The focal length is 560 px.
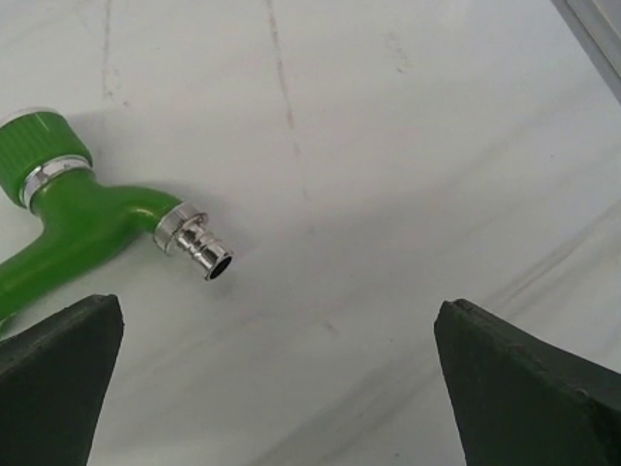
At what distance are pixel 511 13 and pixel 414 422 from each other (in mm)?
251

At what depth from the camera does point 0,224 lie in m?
0.236

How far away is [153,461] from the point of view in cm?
19.0

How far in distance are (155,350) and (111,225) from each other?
51mm

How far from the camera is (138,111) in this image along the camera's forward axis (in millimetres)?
275

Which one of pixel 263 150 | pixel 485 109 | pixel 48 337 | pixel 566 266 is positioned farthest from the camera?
pixel 485 109

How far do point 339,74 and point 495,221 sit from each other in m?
0.113

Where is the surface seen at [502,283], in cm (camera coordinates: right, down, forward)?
(8.1, 2.2, 23.8)

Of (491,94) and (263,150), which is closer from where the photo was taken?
(263,150)

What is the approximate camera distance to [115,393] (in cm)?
20.2

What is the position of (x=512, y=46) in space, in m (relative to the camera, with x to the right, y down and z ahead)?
(0.114, -0.105, 0.319)

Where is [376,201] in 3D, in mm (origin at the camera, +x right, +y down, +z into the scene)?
(30, -14, 256)

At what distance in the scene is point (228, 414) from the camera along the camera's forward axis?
201 millimetres

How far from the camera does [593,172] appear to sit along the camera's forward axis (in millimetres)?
274

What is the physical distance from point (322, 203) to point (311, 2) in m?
0.142

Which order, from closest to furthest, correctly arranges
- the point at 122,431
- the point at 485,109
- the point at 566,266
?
the point at 122,431 → the point at 566,266 → the point at 485,109

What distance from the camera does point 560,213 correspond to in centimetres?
26.0

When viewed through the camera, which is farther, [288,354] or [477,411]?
[288,354]

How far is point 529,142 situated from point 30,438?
257 millimetres

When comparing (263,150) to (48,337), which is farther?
(263,150)

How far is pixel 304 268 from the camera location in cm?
23.5

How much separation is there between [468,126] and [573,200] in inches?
2.41

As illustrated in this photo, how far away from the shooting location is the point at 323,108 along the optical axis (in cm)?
28.4
